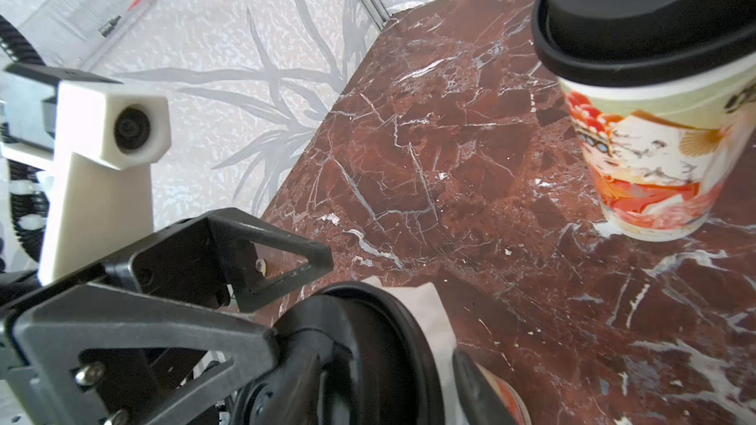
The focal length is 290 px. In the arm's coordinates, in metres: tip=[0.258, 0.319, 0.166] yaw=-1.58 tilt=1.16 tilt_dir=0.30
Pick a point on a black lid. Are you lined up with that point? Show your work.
Black lid: pixel (647, 12)
Going straight down, the gripper lands at: (385, 362)
Gap right in the picture ≈ 0.103 m
Gap up in the picture ≈ 0.084 m
Picture right, in the arm's axes = (cos(yaw), sin(yaw)) = (cos(-1.58), sin(-1.58)) = (-0.009, -1.000)
Picture up, in the arm's axes = (-sin(yaw), cos(yaw)) = (1.000, -0.009)
Move = gap right * picture right + gap up * picture up = 0.103 * (-0.009, -1.000) + 0.084 * (1.000, -0.009) = (0.083, -0.104) m
Goal = tip + move = (0.258, 0.319) + (0.083, -0.104) = (0.341, 0.215) m
Length of the move = sqrt(0.083^2 + (-0.104)^2) = 0.133 m
Lined up (within 0.02 m)? 0.133 >= 0.02, so no
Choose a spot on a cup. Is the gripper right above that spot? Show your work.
Cup: pixel (670, 76)
Going straight down, the gripper lands at: (385, 362)
Gap right in the picture ≈ 0.105 m
Gap up in the picture ≈ 0.074 m
Picture right, in the arm's axes = (cos(yaw), sin(yaw)) = (cos(-1.58), sin(-1.58)) = (-0.009, -1.000)
Picture up, in the arm's axes = (-sin(yaw), cos(yaw)) = (1.000, -0.009)
Move = gap right * picture right + gap up * picture up = 0.105 * (-0.009, -1.000) + 0.074 * (1.000, -0.009) = (0.073, -0.106) m
Goal = tip + move = (0.258, 0.319) + (0.073, -0.106) = (0.331, 0.213) m
Length of the move = sqrt(0.073^2 + (-0.106)^2) = 0.129 m
Lined up (within 0.02 m)? 0.129 >= 0.02, so no
